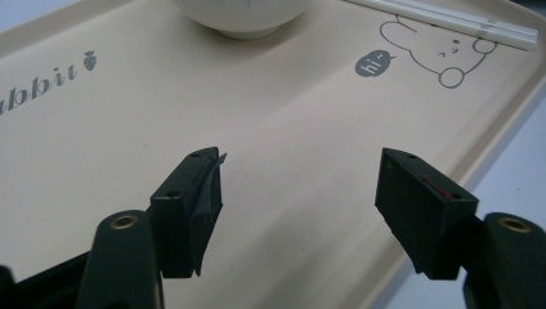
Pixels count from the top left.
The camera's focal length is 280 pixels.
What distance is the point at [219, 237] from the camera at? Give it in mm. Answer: Around 130 mm
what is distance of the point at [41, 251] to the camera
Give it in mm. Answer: Around 126 mm
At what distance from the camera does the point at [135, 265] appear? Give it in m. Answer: Around 0.054 m
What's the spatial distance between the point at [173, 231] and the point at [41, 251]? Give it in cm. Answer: Around 10.1 cm
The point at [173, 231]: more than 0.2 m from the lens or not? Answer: No
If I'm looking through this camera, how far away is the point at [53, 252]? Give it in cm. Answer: Around 12.6 cm
